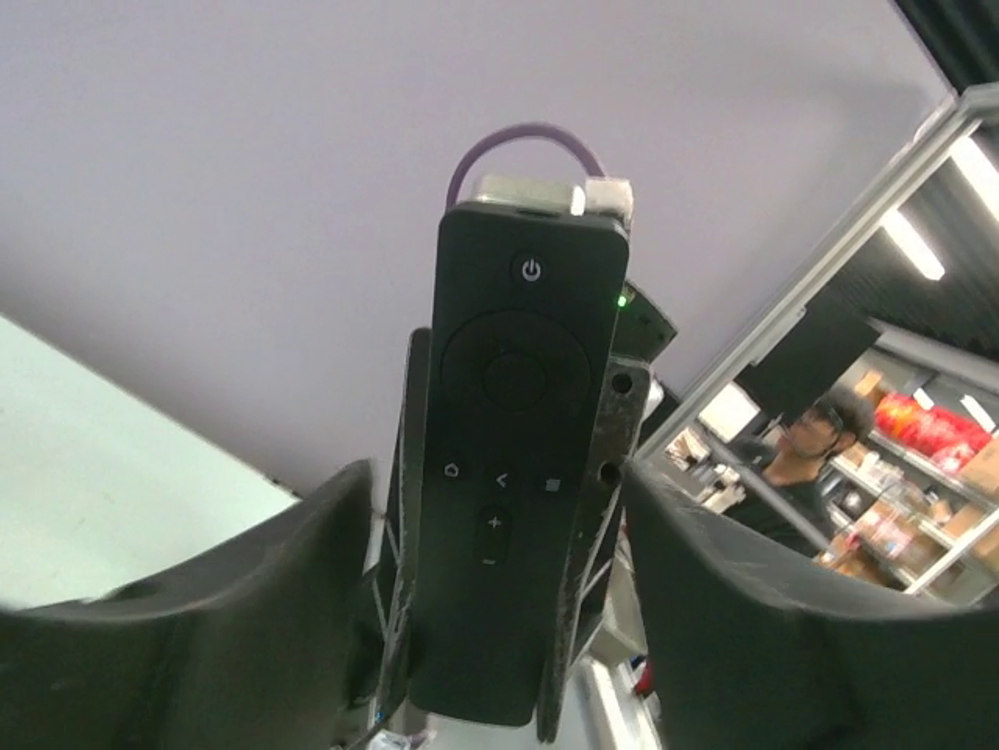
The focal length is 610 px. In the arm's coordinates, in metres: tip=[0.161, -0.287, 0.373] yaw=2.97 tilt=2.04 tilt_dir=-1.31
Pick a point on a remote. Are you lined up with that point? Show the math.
Remote: pixel (528, 282)
Where the gripper would land, going straight down: (470, 483)
Gap right in the picture ≈ -0.022 m (as if seen from straight overhead; perspective puts the point's pixel right of the landing spot)
Gap up in the picture ≈ -0.015 m (as if seen from straight overhead; perspective puts the point's pixel above the landing spot)
Picture right, in the arm's axes = (cos(yaw), sin(yaw)) = (cos(2.97), sin(2.97)) = (-0.985, 0.171)
Picture up, in the arm's axes = (-sin(yaw), cos(yaw)) = (-0.171, -0.985)
Move = gap right × picture right + gap up × picture up = -0.022 × (-0.985, 0.171) + (-0.015) × (-0.171, -0.985) = (0.024, 0.011) m
Target = tip + move = (0.161, -0.287) + (0.024, 0.011) = (0.185, -0.276) m
Length of the move = √(0.024² + 0.011²) = 0.026 m
Lined up (within 0.02 m)? 0.026 ≥ 0.02, so no
